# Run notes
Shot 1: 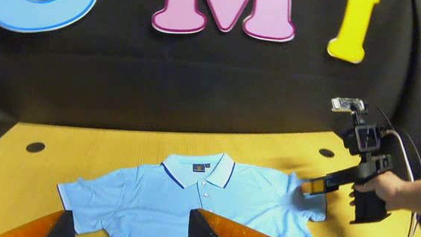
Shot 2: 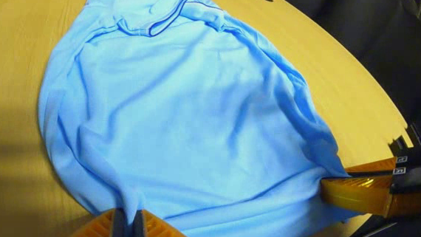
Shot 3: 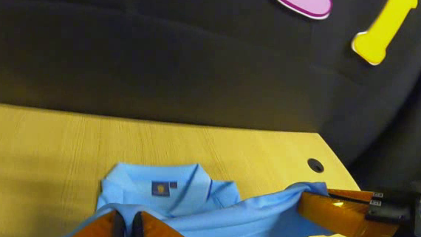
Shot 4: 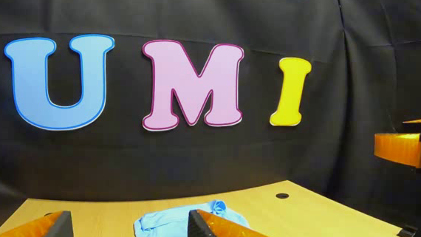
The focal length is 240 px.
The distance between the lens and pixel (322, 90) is 96 centimeters.
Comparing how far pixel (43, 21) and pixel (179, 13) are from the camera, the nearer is pixel (43, 21).
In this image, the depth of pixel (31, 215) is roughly 54 centimeters.
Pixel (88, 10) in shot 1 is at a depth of 39 centimeters.
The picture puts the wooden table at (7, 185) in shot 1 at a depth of 35 centimeters.
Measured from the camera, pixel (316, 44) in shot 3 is 38 centimeters away.
